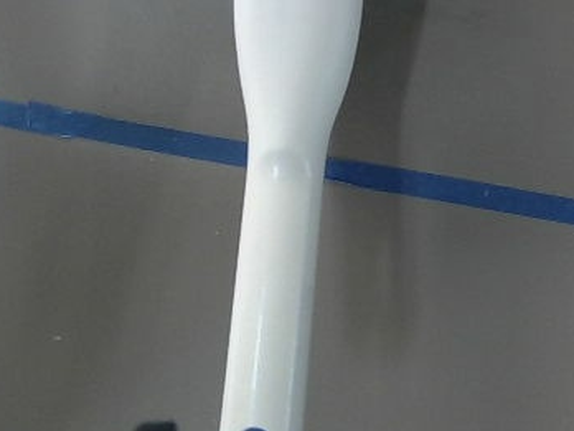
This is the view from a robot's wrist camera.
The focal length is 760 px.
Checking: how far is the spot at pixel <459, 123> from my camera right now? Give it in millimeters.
It's 268 mm away.
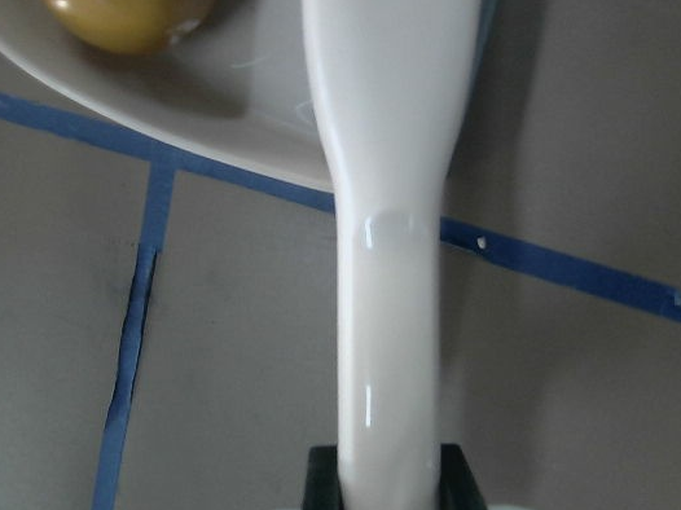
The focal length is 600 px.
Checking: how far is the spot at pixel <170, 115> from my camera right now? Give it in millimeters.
It's 194 mm away.
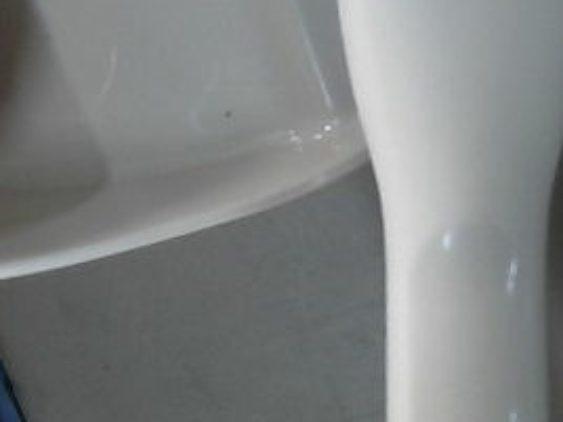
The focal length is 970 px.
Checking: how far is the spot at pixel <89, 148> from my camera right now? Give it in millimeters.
It's 243 mm away.
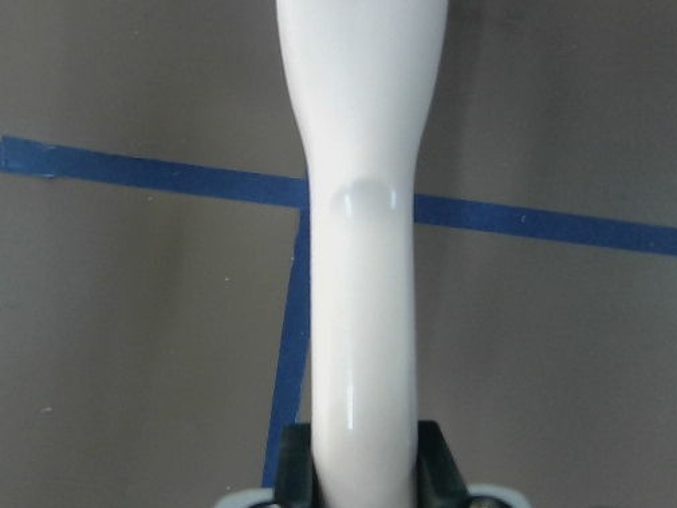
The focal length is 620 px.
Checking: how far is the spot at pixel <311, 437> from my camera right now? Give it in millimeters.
It's 140 mm away.
